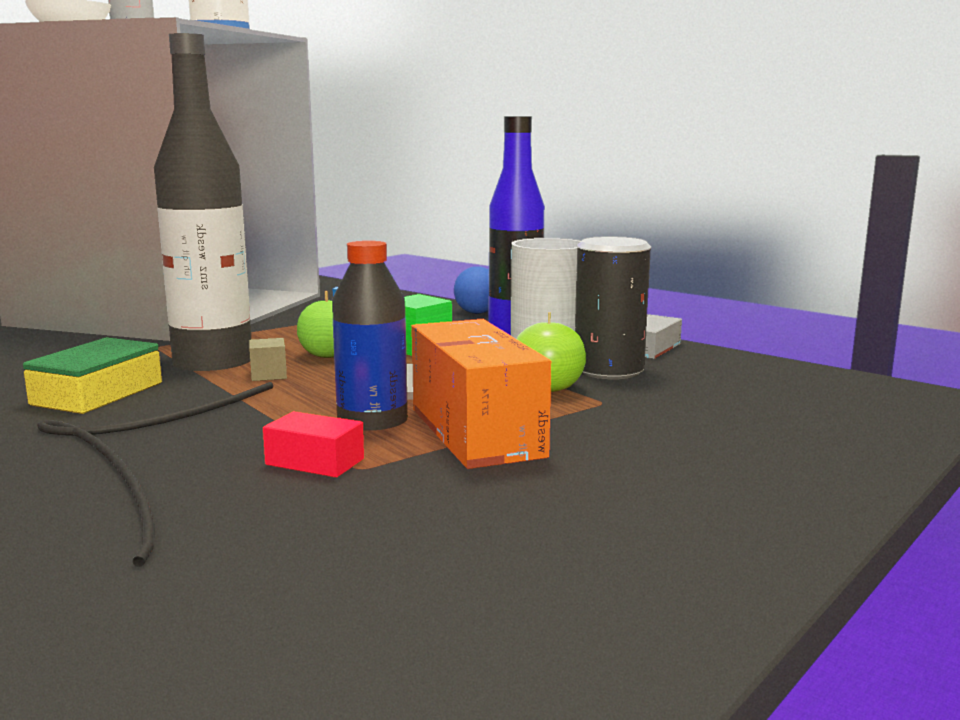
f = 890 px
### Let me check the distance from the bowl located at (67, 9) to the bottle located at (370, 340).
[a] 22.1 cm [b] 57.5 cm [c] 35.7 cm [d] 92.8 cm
[b]

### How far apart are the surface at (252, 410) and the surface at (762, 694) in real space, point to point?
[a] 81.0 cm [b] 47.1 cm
[b]

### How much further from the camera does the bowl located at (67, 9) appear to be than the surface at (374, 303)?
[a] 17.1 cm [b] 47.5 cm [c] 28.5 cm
[c]

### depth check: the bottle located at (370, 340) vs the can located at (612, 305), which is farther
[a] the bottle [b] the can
[b]

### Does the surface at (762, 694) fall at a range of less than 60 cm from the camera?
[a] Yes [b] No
[a]

